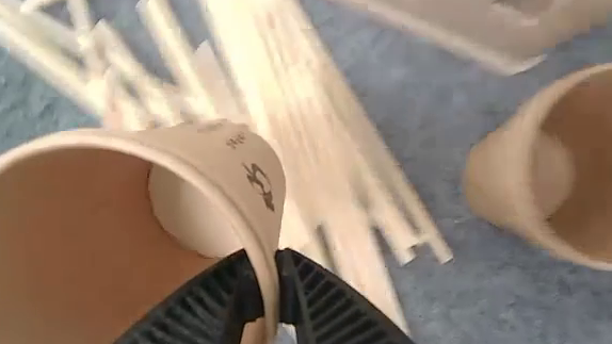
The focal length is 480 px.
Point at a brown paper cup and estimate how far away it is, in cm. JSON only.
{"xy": [553, 177], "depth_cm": 26.6}
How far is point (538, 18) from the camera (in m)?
0.210
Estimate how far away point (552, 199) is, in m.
0.265
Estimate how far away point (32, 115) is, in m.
0.273
